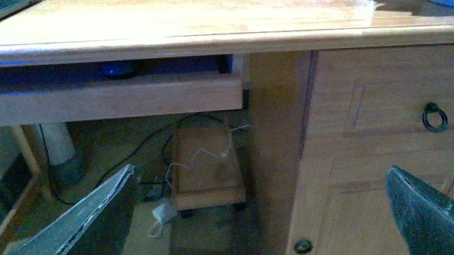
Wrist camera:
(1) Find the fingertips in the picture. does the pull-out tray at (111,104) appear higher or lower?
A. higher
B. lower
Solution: A
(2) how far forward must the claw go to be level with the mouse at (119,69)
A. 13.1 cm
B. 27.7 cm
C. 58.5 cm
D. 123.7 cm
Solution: B
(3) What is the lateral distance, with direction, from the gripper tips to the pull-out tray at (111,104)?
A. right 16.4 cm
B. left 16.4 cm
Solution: B
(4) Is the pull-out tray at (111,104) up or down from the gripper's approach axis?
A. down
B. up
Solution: A
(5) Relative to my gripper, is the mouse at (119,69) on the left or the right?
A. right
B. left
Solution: B
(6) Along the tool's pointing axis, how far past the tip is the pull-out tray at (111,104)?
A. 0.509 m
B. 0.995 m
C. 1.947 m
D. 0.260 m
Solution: D
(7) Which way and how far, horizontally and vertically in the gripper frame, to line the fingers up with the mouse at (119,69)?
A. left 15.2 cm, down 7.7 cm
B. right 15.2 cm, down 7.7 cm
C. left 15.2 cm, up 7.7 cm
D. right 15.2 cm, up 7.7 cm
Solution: A
